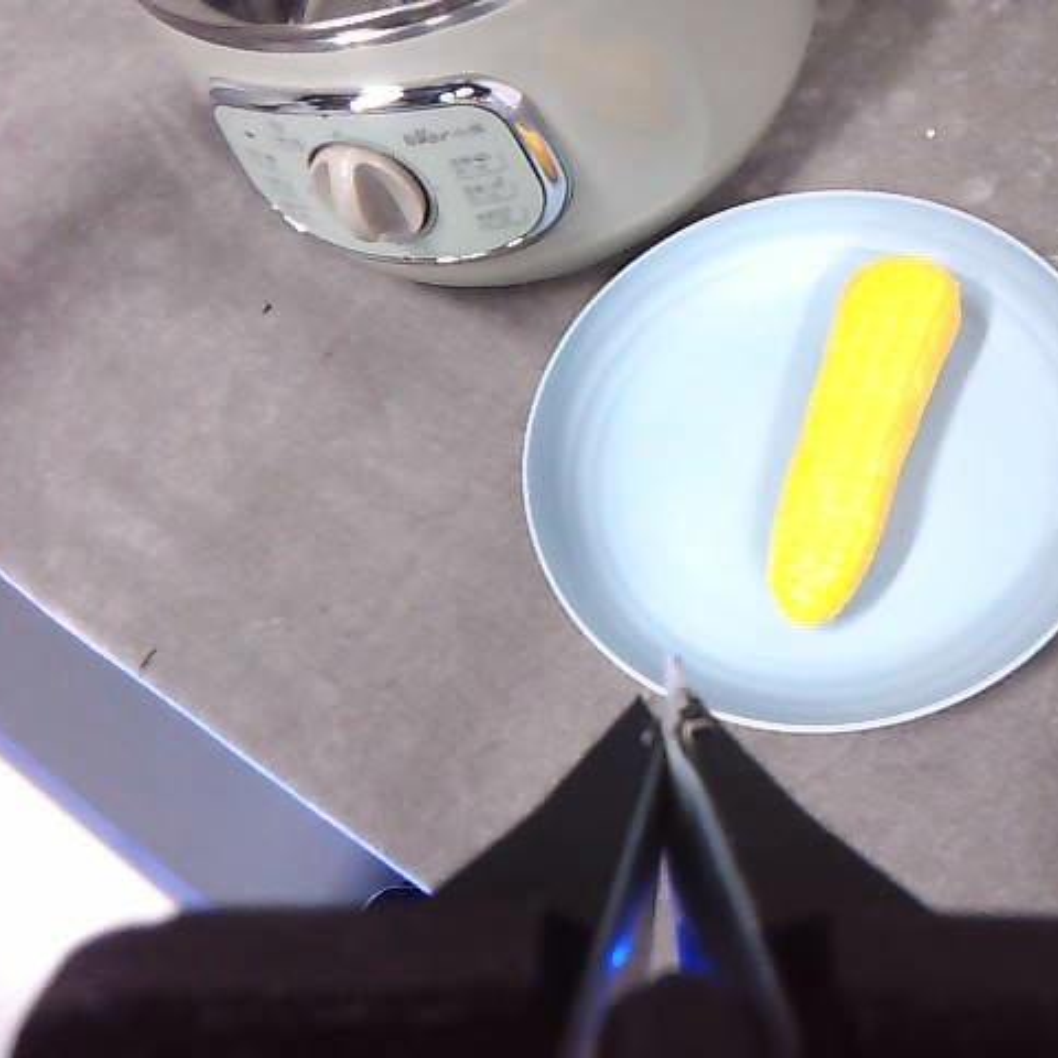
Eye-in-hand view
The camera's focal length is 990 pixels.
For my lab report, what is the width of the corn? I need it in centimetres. 3.4 centimetres
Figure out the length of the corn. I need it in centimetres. 13.0 centimetres
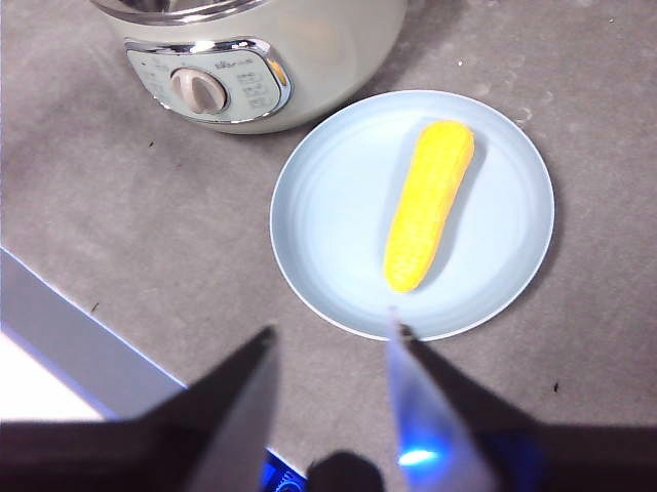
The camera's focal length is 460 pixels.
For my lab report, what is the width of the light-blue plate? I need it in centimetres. 19.9 centimetres
